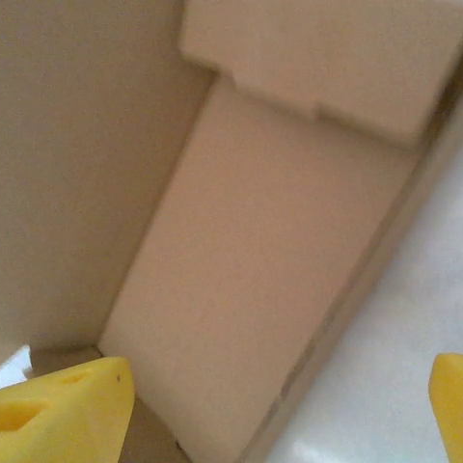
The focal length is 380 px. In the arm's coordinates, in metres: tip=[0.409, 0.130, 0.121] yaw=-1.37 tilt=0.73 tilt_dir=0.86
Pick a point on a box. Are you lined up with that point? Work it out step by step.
Box: pixel (340, 105)
Going straight down, the gripper lands at: (387, 321)
Error right in the image ≈ -0.004 m
Error up in the image ≈ 0.094 m
Image right, in the arm's axes = (cos(yaw), sin(yaw)) = (cos(-1.37), sin(-1.37)) = (0.199, -0.980)
Image up, in the arm's axes = (-sin(yaw), cos(yaw)) = (0.980, 0.199)
Move = error right × image right + error up × image up = -0.004 × (0.199, -0.980) + 0.094 × (0.980, 0.199) = (0.091, 0.023) m
Target = tip + move = (0.409, 0.130) + (0.091, 0.023) = (0.500, 0.153) m
Distance to move = √(0.091² + 0.023²) = 0.094 m
Lined up (within 0.02 m)? 0.094 ≥ 0.02, so no
